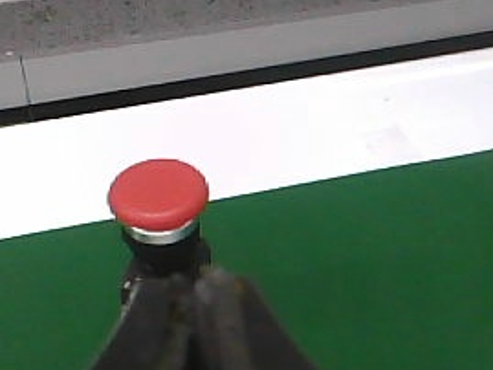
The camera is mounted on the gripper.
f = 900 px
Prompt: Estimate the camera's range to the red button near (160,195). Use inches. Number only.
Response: 12.6

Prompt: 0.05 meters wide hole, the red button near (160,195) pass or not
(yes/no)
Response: Yes.

